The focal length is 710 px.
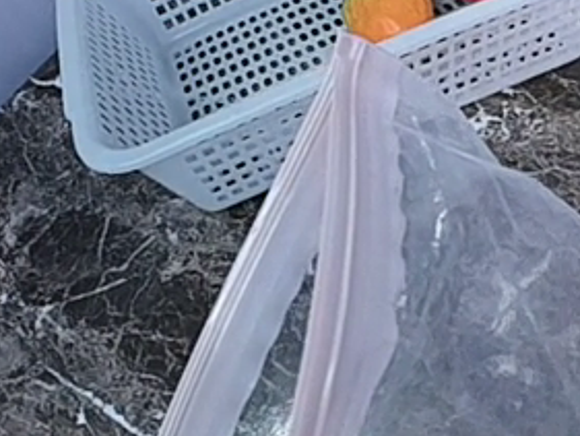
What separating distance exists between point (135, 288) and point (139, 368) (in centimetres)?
5.8

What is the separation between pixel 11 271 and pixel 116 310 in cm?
10.5

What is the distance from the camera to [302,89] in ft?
1.114

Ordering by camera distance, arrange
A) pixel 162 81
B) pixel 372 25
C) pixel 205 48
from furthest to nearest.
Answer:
pixel 205 48
pixel 162 81
pixel 372 25

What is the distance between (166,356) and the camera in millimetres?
398

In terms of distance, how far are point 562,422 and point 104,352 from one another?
0.264 metres

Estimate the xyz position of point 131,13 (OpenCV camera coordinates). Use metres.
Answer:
(-0.123, -0.162, 0.532)

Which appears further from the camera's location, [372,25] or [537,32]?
[372,25]

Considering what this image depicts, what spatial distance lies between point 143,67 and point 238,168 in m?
0.137

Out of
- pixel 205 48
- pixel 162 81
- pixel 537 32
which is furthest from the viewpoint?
pixel 205 48

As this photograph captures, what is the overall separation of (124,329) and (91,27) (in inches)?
8.04

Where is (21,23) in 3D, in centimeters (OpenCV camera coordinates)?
(-26.1, -19.4, 64.4)

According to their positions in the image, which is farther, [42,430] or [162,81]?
[162,81]

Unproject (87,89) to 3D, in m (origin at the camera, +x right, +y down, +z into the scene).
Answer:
(-0.117, -0.076, 0.398)

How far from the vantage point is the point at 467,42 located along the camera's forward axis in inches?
14.33

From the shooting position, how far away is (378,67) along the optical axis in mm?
154

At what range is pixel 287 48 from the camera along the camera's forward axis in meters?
0.516

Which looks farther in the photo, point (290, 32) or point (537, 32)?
point (290, 32)

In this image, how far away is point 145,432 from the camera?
373 millimetres

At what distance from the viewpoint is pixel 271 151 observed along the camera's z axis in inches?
15.86

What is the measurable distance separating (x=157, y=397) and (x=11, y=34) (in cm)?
43.0

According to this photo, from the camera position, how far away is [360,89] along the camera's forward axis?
0.148 metres

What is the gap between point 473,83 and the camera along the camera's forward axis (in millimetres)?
413
